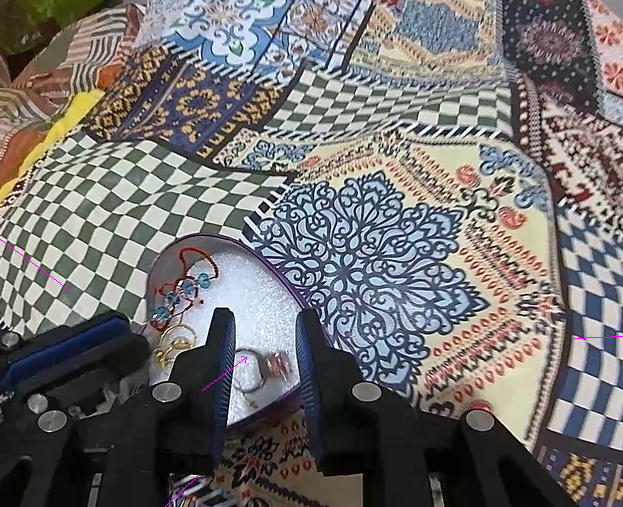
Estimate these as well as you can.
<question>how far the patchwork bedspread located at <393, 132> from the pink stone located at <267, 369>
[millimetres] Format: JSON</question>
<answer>{"result_mm": 176}</answer>
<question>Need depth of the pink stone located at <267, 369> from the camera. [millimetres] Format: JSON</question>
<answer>{"result_mm": 152}</answer>
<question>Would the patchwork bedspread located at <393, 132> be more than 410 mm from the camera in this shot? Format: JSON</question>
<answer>{"result": false}</answer>
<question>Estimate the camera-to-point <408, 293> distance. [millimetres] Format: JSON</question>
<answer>{"result_mm": 178}</answer>
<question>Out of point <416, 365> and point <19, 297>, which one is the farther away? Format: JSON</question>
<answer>{"result": "point <19, 297>"}</answer>
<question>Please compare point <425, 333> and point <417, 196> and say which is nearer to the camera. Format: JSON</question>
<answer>{"result": "point <425, 333>"}</answer>
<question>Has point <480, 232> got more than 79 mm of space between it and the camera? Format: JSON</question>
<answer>{"result": true}</answer>
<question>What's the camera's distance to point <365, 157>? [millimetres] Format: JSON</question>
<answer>{"result_mm": 232}</answer>
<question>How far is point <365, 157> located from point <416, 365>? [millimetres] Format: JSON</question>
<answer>{"result_mm": 134}</answer>
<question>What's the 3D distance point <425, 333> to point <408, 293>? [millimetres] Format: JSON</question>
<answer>{"result_mm": 22}</answer>
